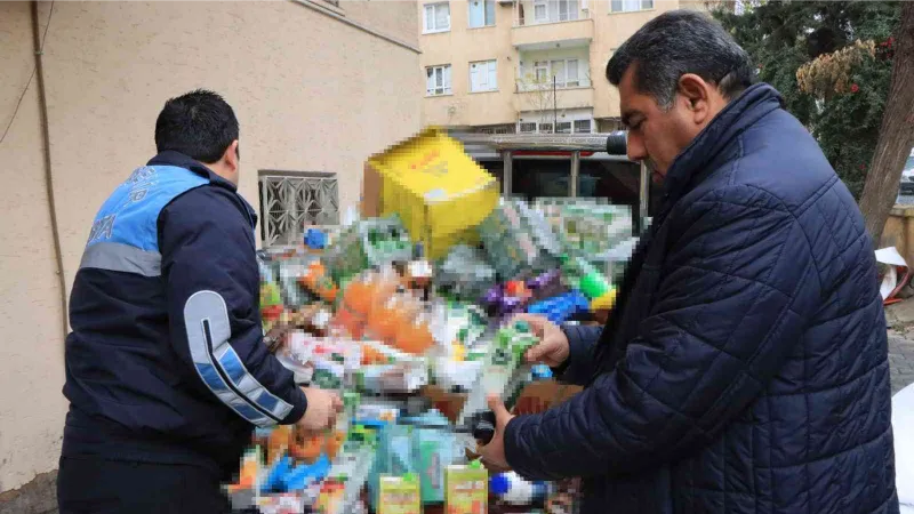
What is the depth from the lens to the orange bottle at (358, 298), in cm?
228.1
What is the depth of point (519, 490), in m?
1.976
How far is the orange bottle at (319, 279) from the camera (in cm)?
249.8
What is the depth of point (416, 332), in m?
2.115
